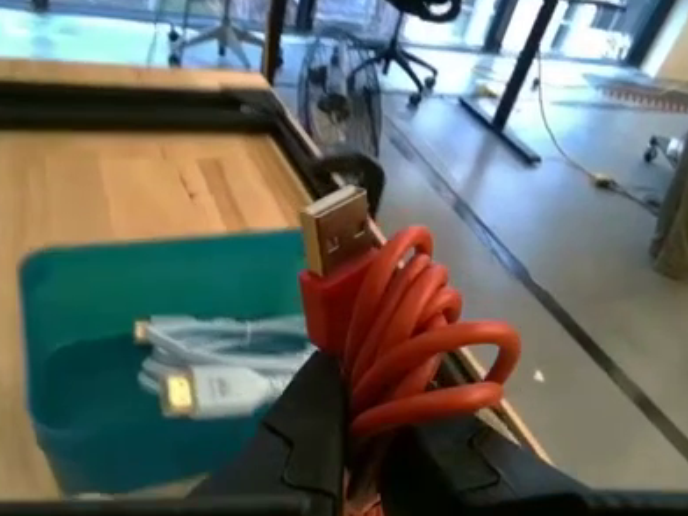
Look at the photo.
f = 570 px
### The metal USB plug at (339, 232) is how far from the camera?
10 cm

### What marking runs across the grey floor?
A long, dark straight line runs diagonally across the floor.

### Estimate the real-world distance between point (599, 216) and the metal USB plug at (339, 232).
281 cm

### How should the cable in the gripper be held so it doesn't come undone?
Keep a gentle but steady grip around the bundled loops, without squeezing or bending the connector.

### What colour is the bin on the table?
The bin is teal.

